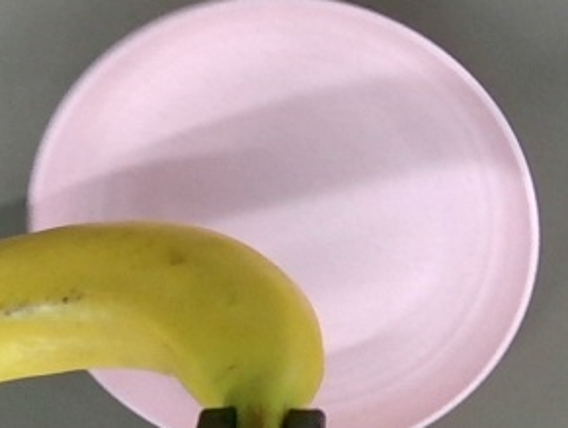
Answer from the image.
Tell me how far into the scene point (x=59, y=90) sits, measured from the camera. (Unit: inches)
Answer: Seen from the camera, point (x=59, y=90) lies at a depth of 12.2 inches.
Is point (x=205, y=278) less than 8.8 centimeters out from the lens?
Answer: No
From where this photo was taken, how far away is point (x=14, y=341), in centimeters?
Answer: The distance between the lens and point (x=14, y=341) is 18.4 centimeters.
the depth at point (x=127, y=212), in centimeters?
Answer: Relative to the camera, point (x=127, y=212) sits at a depth of 31.7 centimeters.
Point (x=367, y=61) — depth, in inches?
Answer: The camera is separated from point (x=367, y=61) by 11.1 inches.
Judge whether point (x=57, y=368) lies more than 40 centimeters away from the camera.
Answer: No
